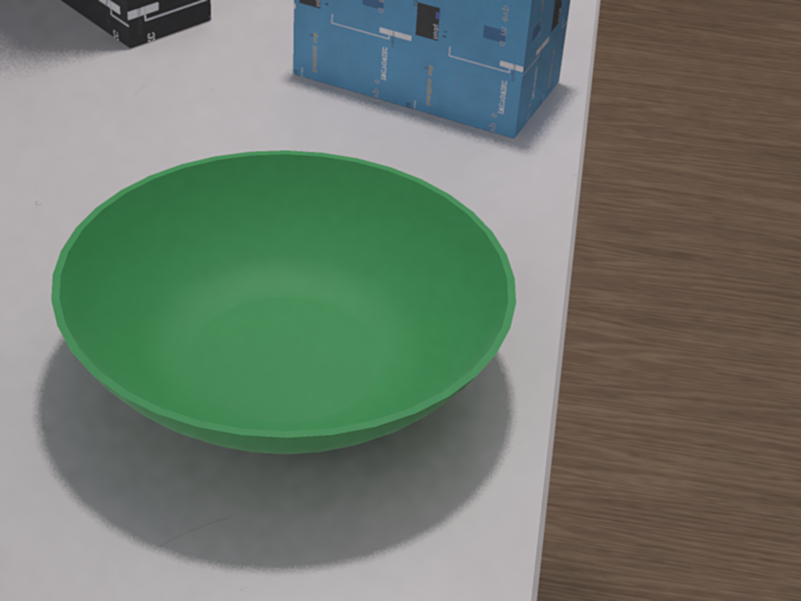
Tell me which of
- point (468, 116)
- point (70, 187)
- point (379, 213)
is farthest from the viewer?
point (468, 116)

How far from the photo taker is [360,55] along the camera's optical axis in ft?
2.406

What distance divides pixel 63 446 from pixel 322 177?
0.161 m

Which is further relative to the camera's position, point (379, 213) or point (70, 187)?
point (70, 187)

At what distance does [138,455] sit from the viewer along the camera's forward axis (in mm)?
540

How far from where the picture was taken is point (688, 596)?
5.292 feet

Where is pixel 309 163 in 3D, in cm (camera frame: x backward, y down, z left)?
(-62.2, -5.8, 3.8)

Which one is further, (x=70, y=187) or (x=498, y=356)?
(x=70, y=187)

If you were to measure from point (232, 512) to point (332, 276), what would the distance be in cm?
13.2

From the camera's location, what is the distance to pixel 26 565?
0.497 meters

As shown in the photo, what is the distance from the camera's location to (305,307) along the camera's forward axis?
1.988 feet

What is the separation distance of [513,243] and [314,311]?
0.103m

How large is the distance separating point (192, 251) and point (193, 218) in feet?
0.046

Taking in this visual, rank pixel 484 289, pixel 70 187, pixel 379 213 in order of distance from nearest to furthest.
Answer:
pixel 484 289
pixel 379 213
pixel 70 187

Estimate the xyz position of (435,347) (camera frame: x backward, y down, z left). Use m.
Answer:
(-0.578, 0.018, -0.014)

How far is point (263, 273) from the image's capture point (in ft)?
2.024

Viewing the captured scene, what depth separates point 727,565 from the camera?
165.1cm

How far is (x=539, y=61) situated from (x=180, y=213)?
0.209 metres

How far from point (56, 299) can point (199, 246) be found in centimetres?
8.7

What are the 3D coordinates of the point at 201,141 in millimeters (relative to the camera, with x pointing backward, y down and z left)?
(-705, -76, 95)

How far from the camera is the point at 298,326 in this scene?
0.596 meters

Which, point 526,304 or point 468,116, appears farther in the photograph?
point 468,116

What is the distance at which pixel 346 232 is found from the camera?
62.1cm
